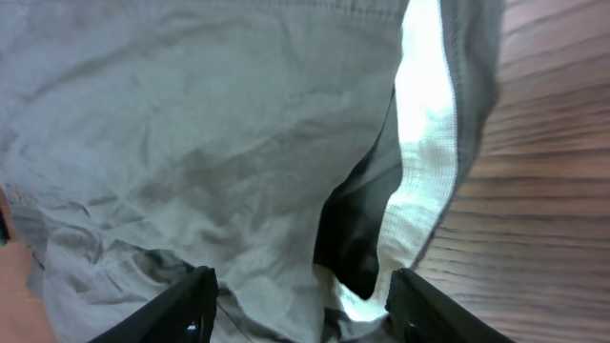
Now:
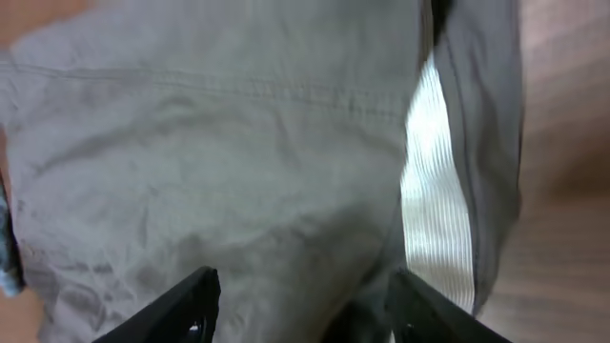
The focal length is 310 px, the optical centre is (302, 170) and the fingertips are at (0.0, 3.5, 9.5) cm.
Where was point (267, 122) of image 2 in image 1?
[272, 26]
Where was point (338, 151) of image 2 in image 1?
[340, 52]
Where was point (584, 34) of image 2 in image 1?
out of view
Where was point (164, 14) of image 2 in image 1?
out of view
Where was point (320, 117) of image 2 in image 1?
[324, 18]
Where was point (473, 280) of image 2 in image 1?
[456, 158]
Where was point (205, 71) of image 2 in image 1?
out of view
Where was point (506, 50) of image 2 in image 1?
out of view
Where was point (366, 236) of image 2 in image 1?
[362, 130]
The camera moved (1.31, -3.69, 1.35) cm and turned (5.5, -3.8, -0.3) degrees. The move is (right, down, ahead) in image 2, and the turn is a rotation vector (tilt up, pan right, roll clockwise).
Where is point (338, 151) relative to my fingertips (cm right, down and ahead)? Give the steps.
Match in image 1: (340, 52)
Lens distortion: small
Corrected for the turn = (340, 52) rotated by (-5.5, 3.8, 0.3) degrees = (360, 84)
Disparity in y = 84 - 151 = -67 px
Pixels from centre = 84 - 170 = -86 px
Depth = (focal length * move down - pixels from centre * move ahead) / disparity = (310 * (-3.69) - (-86) * 1.35) / (-67) = (-1143.9 - (-116.1)) / (-67) = -1027.8 / (-67) = 15.3 cm
Right of the camera = (x - centre x) * depth / focal length = (338 - 302) * 15.3 / 310 = 1.8 cm
Down from the camera = (y - centre y) * depth / focal length = (151 - 170) * 15.3 / 310 = -0.9 cm
Offset = (right, down, depth) - fingertips = (1.8, -0.9, 15.3) - (0.0, 3.5, 9.5) = (1.8, -4.4, 5.8) cm
If I closed now, would that point be between the fingertips? no
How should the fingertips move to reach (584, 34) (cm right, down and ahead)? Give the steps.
Match in image 1: out of view, so can't triangulate
Depth by eye ~ 9.9 cm
Right of the camera = (x - centre x) * depth / focal length = (584 - 302) * 9.9 / 310 = 9.0 cm
Down from the camera = (y - centre y) * depth / focal length = (34 - 170) * 9.9 / 310 = -4.3 cm
Offset = (right, down, depth) - fingertips = (9.0, -4.3, 9.9) - (0.0, 3.5, 9.5) = (9.0, -7.8, 0.4) cm
If I closed now, would that point be between the fingertips? no
